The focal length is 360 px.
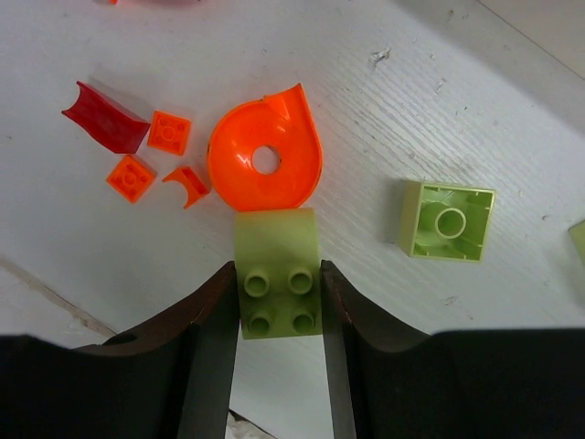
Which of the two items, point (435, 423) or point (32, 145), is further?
point (32, 145)

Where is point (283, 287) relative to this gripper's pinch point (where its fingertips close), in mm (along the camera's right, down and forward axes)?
(1, 5, -16)

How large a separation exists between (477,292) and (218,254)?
0.129 metres

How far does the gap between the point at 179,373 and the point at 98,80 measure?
0.470ft

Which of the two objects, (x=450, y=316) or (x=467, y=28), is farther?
(x=450, y=316)

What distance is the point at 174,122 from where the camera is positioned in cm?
15.9

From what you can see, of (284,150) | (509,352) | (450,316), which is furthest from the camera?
(450,316)

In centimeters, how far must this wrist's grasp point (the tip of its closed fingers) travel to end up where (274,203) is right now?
2.8

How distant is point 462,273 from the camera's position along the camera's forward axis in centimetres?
17.7

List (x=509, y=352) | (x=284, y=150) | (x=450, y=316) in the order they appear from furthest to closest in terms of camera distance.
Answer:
(x=450, y=316)
(x=284, y=150)
(x=509, y=352)

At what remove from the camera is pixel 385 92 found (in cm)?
16.0

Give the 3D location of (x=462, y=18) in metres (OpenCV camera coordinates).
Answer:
(0.073, -0.088, 0.154)

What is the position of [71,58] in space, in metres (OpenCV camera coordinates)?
(-0.097, -0.071, 0.155)

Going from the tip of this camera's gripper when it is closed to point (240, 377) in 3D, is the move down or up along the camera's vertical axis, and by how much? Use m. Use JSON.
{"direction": "down", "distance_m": 0.061}

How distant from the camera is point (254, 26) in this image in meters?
0.154

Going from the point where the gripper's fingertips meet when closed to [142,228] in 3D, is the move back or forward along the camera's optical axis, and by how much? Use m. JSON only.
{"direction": "forward", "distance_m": 0.021}

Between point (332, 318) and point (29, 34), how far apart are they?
172mm

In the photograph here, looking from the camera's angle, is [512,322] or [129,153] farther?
[512,322]

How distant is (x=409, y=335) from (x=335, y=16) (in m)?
0.137

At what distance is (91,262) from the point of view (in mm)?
173

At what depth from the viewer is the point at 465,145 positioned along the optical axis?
165 millimetres

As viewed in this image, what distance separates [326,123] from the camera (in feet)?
0.534

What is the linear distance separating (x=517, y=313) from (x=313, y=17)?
17.3cm

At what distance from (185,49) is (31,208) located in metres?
0.103

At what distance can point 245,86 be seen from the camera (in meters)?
0.159

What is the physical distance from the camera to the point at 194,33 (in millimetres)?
154

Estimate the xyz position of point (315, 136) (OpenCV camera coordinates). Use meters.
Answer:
(0.009, -0.035, 0.148)
